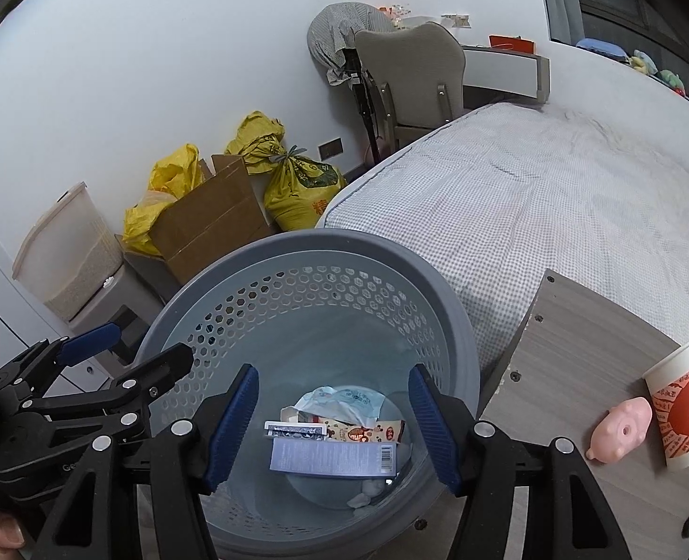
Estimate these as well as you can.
**Question:** Which of the surface at (x=232, y=490) and the surface at (x=540, y=486) is at the greater distance from the camera?
**Answer:** The surface at (x=232, y=490) lies farther out.

**Question:** Which of the worktop @ (x=568, y=340) and the grey perforated bin @ (x=200, y=284) is at the greater distance from the camera?
**Answer:** The grey perforated bin lies farther out.

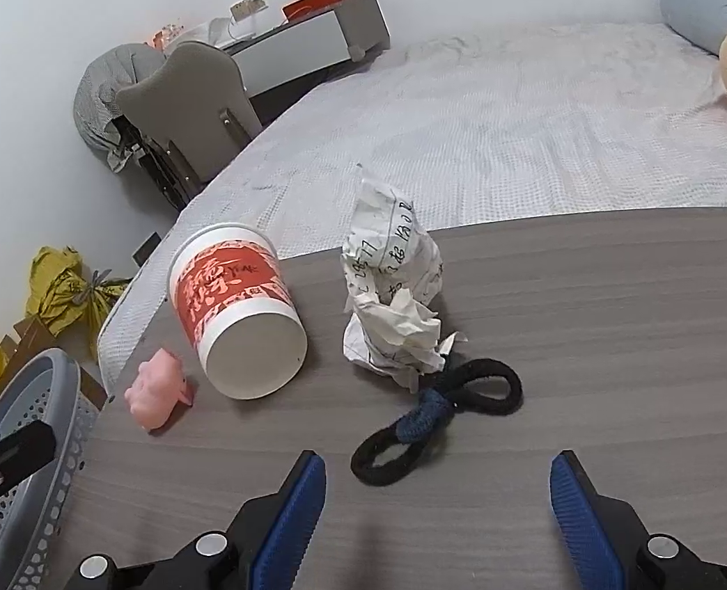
**Question:** Which of the surface at (x=106, y=158) and the pink pig toy @ (x=157, y=389) is at the greater distance from the camera?
**Answer:** The surface at (x=106, y=158) lies farther out.

**Question:** Which of the grey wooden table @ (x=712, y=374) and the red-and-white paper cup @ (x=237, y=317) is at the greater distance from the camera?
**Answer:** The red-and-white paper cup lies farther out.

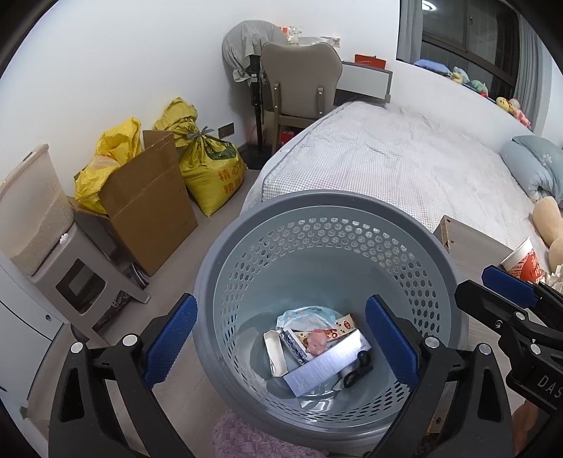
**Question:** Which of the bed @ (x=404, y=165) and the small pink toy @ (x=316, y=344) is at the greater distance from the camera?
**Answer:** The bed lies farther out.

**Question:** Which of the cardboard box @ (x=151, y=204) and the chair @ (x=299, y=81) is at the greater distance from the camera?
**Answer:** The chair lies farther out.

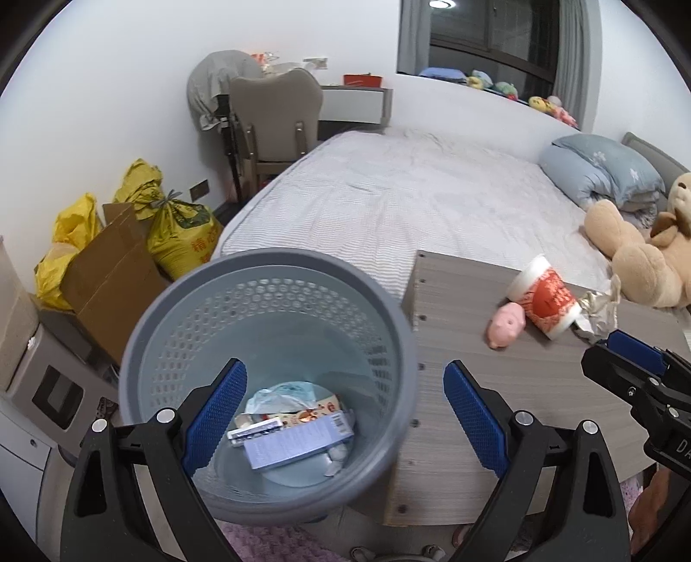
**Question:** Which of the grey bin @ (x=266, y=381) and the surface at (x=137, y=228) is at the greater distance from the camera?
**Answer:** The surface at (x=137, y=228) lies farther out.

**Question:** Which of the surface at (x=488, y=112) and the surface at (x=545, y=267) is at the greater distance from the camera?
**Answer:** The surface at (x=488, y=112) lies farther out.

